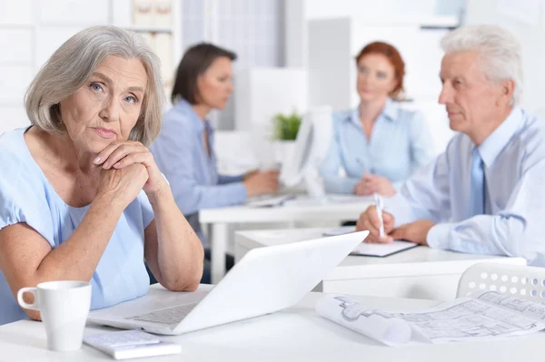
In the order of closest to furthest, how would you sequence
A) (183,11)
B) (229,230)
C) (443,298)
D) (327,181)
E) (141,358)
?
(141,358) → (443,298) → (327,181) → (229,230) → (183,11)

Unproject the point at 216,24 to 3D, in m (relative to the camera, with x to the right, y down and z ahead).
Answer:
(-0.49, -1.38, 7.14)

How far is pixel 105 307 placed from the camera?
161 cm

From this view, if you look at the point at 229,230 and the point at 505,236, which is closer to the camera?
the point at 505,236

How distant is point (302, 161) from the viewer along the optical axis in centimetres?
385

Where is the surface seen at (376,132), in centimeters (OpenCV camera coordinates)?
(56, -26, 437)

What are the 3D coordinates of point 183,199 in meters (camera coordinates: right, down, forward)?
(-0.40, 0.08, 3.61)

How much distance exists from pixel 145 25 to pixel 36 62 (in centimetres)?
86

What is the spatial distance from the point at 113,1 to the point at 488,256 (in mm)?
4468

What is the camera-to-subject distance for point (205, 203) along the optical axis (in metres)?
3.53

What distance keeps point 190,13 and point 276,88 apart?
117 cm

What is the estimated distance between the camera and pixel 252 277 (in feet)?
4.25

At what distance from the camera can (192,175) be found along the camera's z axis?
3752 mm

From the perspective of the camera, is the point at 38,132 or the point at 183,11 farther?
the point at 183,11

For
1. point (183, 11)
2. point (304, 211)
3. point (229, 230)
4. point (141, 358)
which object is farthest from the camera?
point (183, 11)

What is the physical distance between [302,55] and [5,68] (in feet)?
7.95

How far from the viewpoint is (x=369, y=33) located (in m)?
6.25

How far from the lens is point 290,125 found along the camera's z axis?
586 centimetres

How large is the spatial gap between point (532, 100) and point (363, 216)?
342 centimetres

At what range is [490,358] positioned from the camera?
4.04 ft

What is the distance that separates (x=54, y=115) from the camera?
5.75ft

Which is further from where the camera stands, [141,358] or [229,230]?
[229,230]

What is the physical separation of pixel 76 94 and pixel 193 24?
5.51 metres
